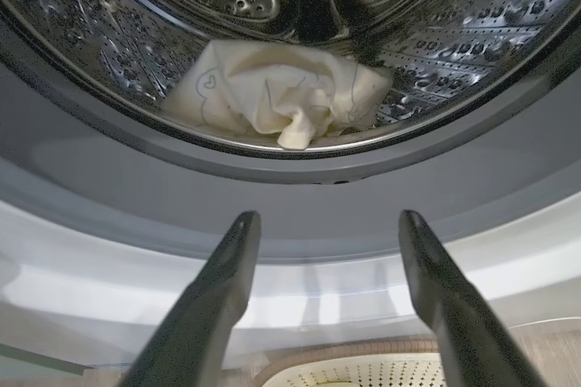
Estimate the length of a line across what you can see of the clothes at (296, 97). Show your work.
Physical span ≈ 14.9 cm
Edges: (189, 70), (373, 117)
Span in the image = √((373 - 189)² + (117 - 70)²) = 190 px
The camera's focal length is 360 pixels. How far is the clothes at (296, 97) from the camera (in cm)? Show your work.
Depth = focal length × physical span / span in the image = 360 × 14.9 / 190 = 28.2 cm
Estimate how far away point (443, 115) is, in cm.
24.9
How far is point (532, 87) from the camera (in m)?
0.204
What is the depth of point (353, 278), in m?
0.257
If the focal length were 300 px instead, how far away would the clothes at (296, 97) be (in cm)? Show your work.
Depth = focal length × physical span / span in the image = 300 × 14.9 / 190 = 23.5 cm
